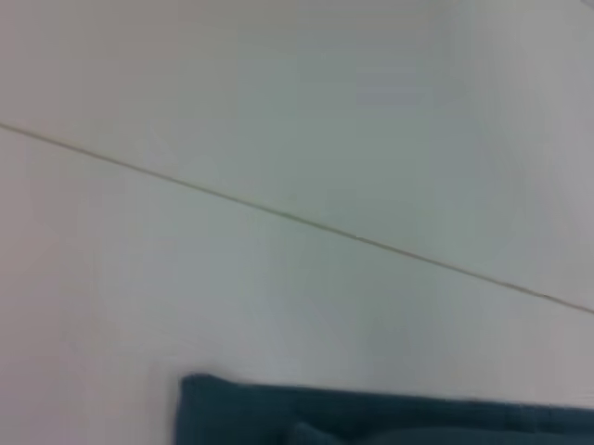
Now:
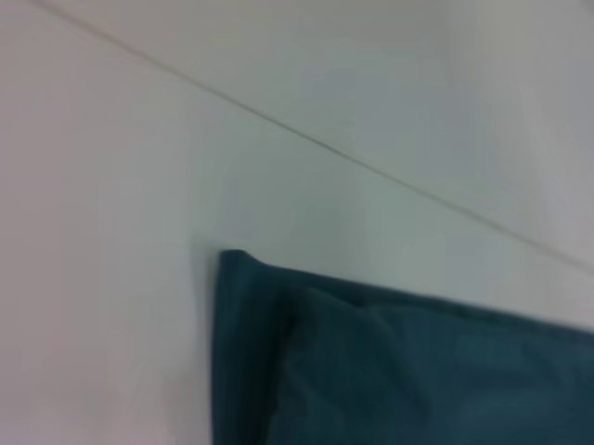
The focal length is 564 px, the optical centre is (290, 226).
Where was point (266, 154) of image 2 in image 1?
[261, 250]
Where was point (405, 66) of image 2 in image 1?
[433, 136]
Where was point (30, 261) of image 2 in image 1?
out of view
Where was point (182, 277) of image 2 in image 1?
[142, 417]
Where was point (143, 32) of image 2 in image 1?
[120, 129]
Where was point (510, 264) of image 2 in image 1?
[581, 360]
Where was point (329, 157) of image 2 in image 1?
[340, 247]
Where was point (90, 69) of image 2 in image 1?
[51, 175]
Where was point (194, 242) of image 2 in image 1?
[162, 368]
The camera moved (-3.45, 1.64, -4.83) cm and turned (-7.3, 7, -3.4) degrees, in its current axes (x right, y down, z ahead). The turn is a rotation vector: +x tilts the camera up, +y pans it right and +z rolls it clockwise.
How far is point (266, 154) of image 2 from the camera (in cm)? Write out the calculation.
In image 1: (261, 250)
Lens distortion: small
Without the rotation = (261, 250) rotated by (7.3, -7, 3.4) degrees = (192, 174)
Disparity in x = 192 - 266 = -74 px
Pixels from centre = 192 - 290 = -98 px
Depth = (focal length * move right - pixels from centre * move ahead) / disparity = (564 * (-3.45) - (-98) * (-4.83)) / (-74) = (-1945.8 - 473.34) / (-74) = -2419.14 / (-74) = 32.7 cm
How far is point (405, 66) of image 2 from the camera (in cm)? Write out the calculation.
In image 1: (433, 136)
Lens distortion: small
Without the rotation = (433, 136) rotated by (7.3, -7, 3.4) degrees = (372, 70)
Disparity in x = 372 - 405 = -33 px
Pixels from centre = 372 - 290 = 82 px
Depth = (focal length * move right - pixels from centre * move ahead) / disparity = (564 * (-3.45) - 82 * (-4.83)) / (-33) = (-1945.8 - (-396.06)) / (-33) = -1549.74 / (-33) = 47.0 cm
